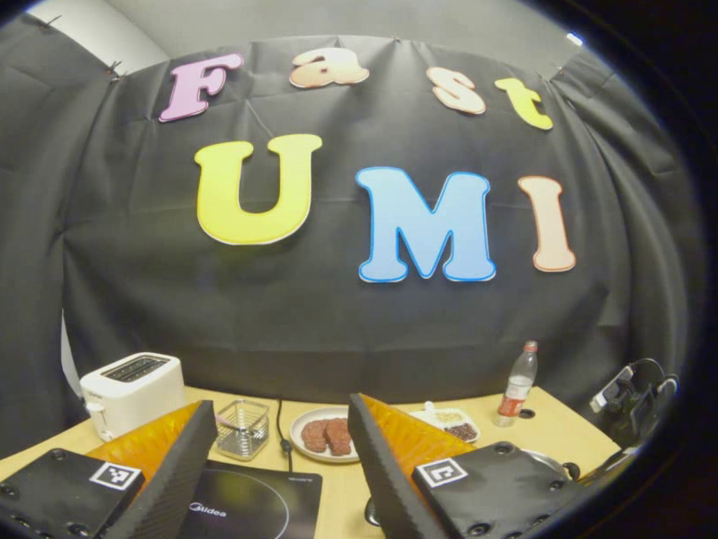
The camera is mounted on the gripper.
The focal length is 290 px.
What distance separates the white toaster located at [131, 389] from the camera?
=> About 30.9 cm.
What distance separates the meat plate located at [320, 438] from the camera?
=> About 46.5 cm.
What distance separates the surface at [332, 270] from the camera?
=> About 66.2 cm.
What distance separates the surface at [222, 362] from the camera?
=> About 61.3 cm.
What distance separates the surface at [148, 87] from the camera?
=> About 65.6 cm.
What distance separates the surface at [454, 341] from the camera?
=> About 67.4 cm.
